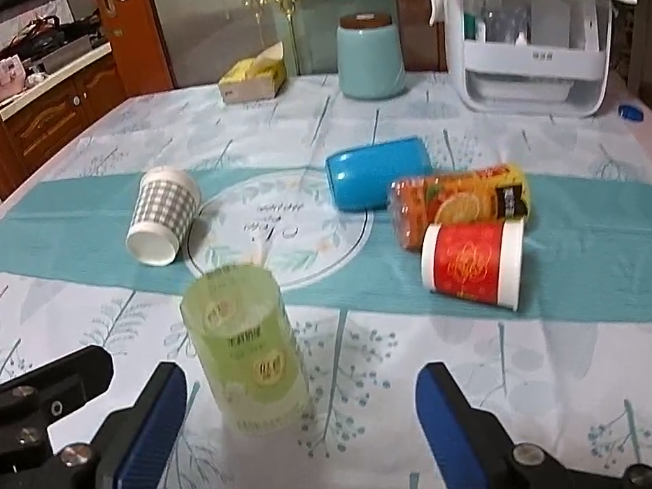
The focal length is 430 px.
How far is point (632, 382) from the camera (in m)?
0.238
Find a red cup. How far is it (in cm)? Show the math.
Location: (464, 259)
Endpoints: (468, 299), (474, 223)
Span in pixels = √((474 - 468)² + (299 - 223)²) = 76 px
Physical span ≈ 5.7 cm
Depth = focal length × physical span / span in pixels = 430 × 5.7 / 76 = 32.2 cm
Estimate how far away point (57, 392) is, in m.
0.117
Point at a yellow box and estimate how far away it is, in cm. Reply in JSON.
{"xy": [254, 79], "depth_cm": 71.0}
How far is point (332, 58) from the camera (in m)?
0.819
